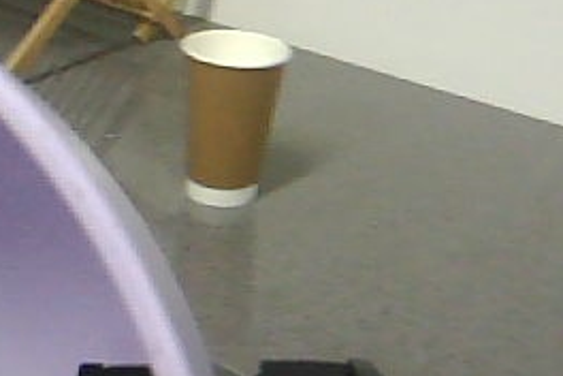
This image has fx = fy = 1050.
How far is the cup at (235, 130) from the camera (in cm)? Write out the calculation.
True size ≈ 15.1 cm
Endpoints: (235, 30), (235, 206)
Size in pixels = 206 − 30 = 176 px
Distance = focal length × true size / size in pixels = 1050 × 15.1 / 176 = 90.1 cm
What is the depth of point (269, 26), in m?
1.328
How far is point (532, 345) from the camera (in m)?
0.734
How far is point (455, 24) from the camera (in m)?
1.175
